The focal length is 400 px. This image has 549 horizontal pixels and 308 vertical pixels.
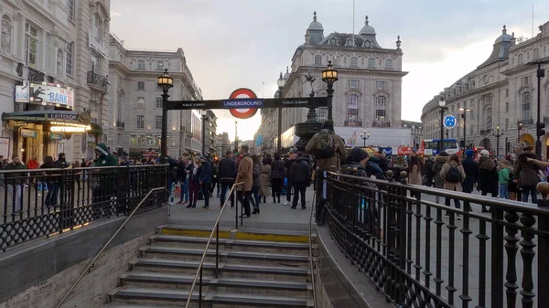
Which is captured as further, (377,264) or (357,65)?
(357,65)

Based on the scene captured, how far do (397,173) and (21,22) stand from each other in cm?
2025

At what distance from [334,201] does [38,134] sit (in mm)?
22176

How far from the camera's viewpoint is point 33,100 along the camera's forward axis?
827 inches

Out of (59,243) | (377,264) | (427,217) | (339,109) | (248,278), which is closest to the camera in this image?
(427,217)

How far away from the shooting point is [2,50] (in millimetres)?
19234

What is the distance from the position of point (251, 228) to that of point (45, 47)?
67.4 ft

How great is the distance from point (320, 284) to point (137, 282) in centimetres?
381

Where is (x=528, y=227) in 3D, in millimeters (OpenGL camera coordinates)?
(1241, -358, -1972)

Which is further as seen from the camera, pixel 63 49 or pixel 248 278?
pixel 63 49

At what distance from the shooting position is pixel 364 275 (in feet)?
14.6

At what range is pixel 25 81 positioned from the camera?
2098 cm

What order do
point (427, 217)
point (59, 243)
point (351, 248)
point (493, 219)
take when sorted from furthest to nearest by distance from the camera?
point (59, 243) → point (351, 248) → point (427, 217) → point (493, 219)

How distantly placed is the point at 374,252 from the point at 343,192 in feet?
5.88

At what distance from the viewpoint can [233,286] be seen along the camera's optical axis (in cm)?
759

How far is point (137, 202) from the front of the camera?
30.4ft

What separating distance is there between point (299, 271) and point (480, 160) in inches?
272

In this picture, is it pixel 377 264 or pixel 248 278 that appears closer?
pixel 377 264

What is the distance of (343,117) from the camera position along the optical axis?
78.5 metres

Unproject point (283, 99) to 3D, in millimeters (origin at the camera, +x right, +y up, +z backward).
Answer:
(299, 1891, -13891)

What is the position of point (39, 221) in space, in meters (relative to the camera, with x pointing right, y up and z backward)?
(-3.62, -1.05, -6.23)

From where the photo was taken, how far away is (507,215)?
2.13m

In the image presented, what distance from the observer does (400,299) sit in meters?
3.37
